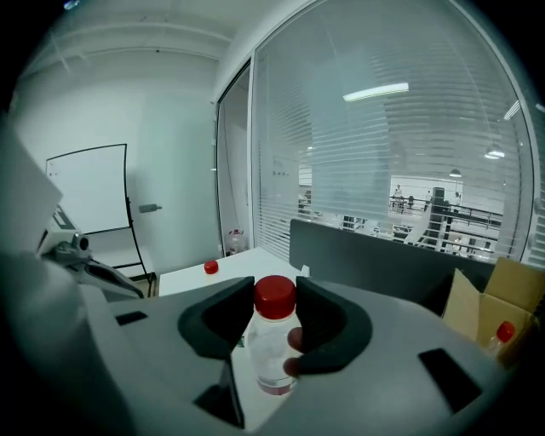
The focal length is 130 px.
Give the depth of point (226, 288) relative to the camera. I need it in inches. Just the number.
2.9
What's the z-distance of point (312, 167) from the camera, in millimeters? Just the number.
534
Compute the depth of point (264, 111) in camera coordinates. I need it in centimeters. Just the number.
68.6
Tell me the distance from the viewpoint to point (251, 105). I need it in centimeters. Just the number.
74.3
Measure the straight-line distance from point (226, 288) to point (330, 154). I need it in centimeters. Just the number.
54.6
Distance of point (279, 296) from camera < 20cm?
yes
